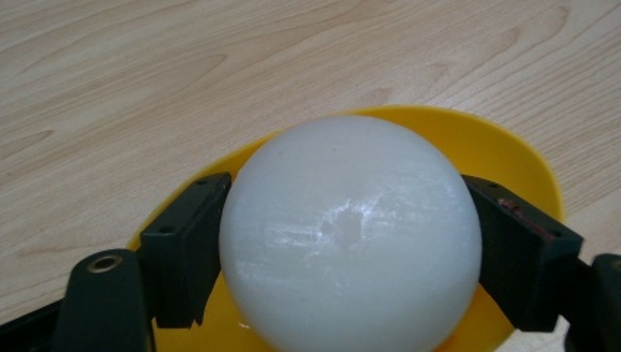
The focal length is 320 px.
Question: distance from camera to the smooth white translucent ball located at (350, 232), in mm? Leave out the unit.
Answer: 67

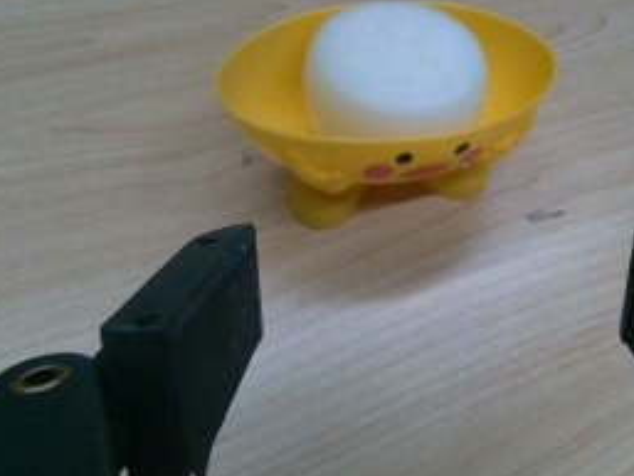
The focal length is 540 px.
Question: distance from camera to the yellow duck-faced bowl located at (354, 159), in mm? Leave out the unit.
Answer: 173

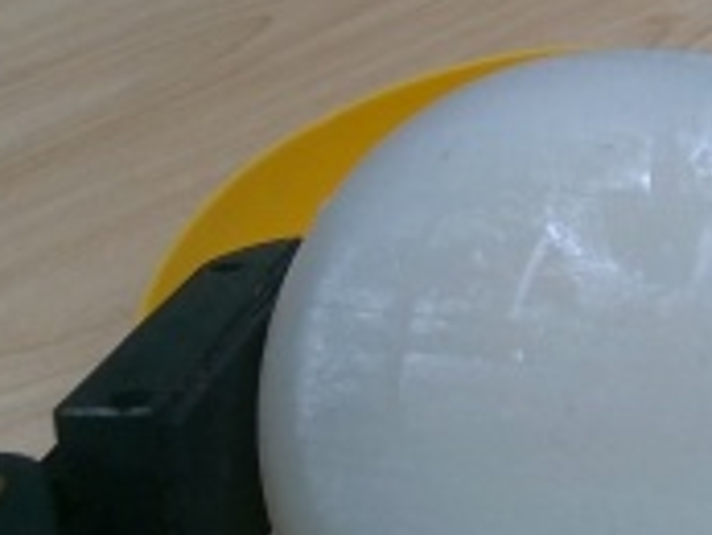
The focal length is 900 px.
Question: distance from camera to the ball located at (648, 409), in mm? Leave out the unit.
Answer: 65

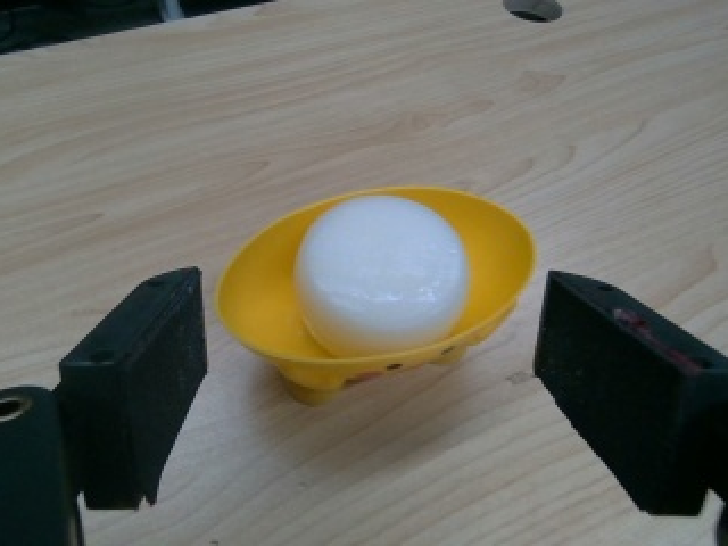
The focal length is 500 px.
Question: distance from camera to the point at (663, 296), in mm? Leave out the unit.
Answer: 267

